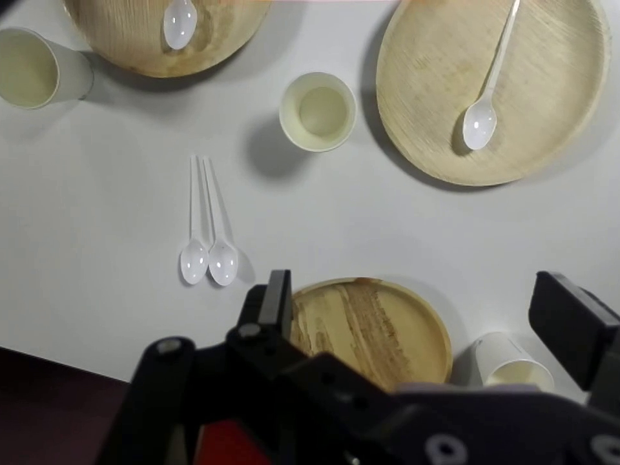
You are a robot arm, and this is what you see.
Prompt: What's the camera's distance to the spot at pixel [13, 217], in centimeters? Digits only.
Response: 58.9

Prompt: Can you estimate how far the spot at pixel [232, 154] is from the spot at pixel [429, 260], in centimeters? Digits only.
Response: 28.0

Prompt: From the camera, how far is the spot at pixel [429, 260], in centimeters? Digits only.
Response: 56.0

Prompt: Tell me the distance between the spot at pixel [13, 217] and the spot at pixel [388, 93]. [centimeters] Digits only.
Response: 50.4

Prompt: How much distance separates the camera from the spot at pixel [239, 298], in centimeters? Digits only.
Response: 59.6

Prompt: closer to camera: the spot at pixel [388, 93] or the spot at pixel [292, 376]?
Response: spot at pixel [292, 376]

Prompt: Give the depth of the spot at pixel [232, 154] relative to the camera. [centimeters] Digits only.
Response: 54.3

